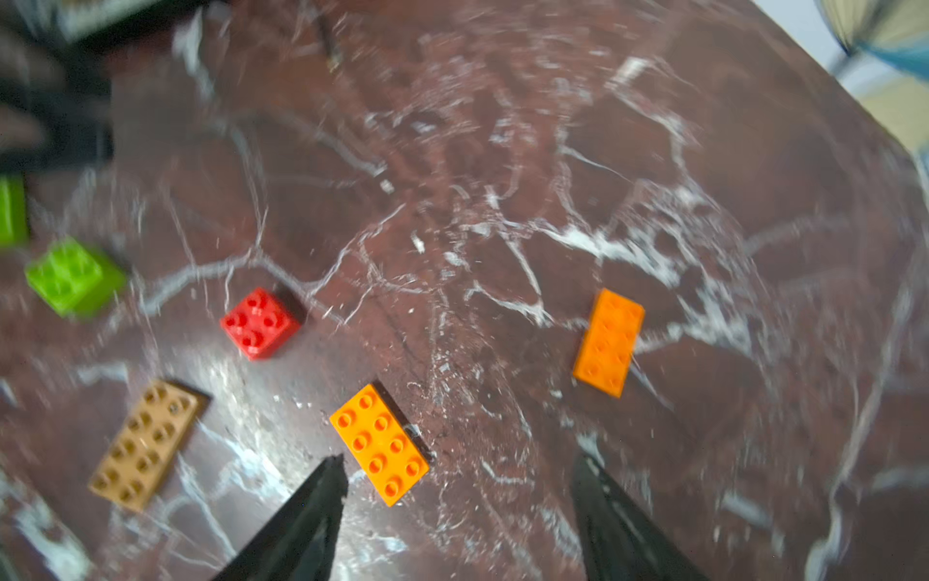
Input: Would pulling the orange brick at (605, 358) toward the small green brick at (75, 279) mean dragging it to the right in the image?
(A) no
(B) yes
Output: (A) no
Input: To put the orange brick at (605, 358) at the image centre by turning the camera, should the camera turn right or left?
(A) left
(B) right
Output: (B) right
